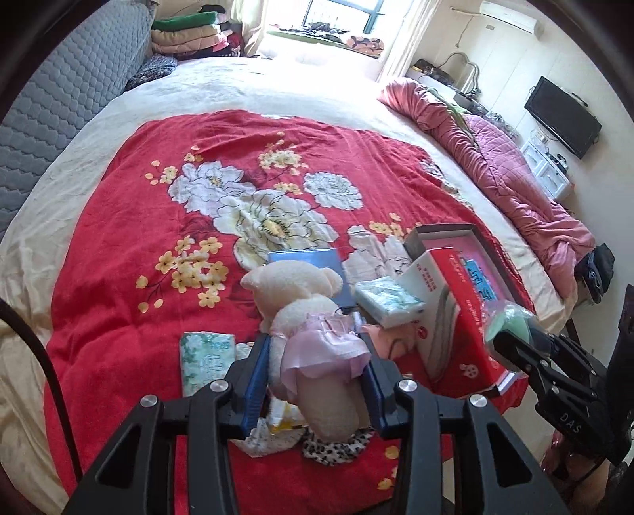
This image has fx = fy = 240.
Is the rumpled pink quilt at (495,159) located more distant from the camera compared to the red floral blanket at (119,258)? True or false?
true

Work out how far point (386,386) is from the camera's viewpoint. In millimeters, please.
75 mm

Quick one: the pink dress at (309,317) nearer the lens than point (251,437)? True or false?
true

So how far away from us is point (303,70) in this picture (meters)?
1.020 m

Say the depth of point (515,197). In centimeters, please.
62.4 cm

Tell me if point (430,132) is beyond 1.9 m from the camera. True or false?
false

